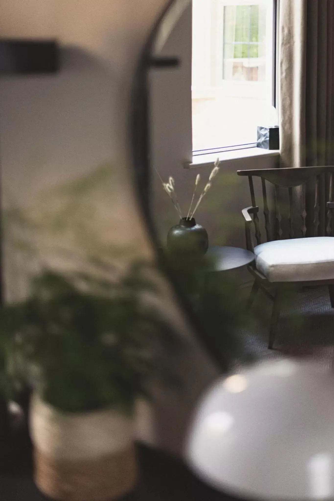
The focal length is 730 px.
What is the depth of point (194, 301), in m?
3.73
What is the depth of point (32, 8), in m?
3.81
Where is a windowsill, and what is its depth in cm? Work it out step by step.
Location: (229, 157)
Edge pixels: (183, 164), (278, 150)
Apparent size = sqrt((278 - 183)^2 + (164 - 150)^2) = 96 px
True size: about 58.6 cm
Distance from the camera = focal length * true size / apparent size = 730 * 58.6 / 96 = 445.6 cm
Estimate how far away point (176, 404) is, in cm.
384.0
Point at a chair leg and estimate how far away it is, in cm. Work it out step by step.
Location: (275, 317)
Edge pixels: (270, 349), (279, 288)
Apparent size = sqrt((279 - 270)^2 + (349 - 288)^2) = 62 px
True size: about 30.6 cm
Distance from the camera = focal length * true size / apparent size = 730 * 30.6 / 62 = 360.3 cm
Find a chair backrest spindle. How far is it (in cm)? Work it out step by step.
Location: (255, 214)
Edge pixels: (250, 176), (259, 244)
Apparent size = sqrt((259 - 250)^2 + (244 - 176)^2) = 69 px
True size: about 38.7 cm
Distance from the camera = focal length * true size / apparent size = 730 * 38.7 / 69 = 409.4 cm
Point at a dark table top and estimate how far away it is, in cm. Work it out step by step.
Location: (229, 257)
Edge pixels: (206, 255), (254, 258)
Apparent size = sqrt((254 - 206)^2 + (258 - 255)^2) = 48 px
True size: about 25.1 cm
Distance from the camera = focal length * true size / apparent size = 730 * 25.1 / 48 = 381.7 cm
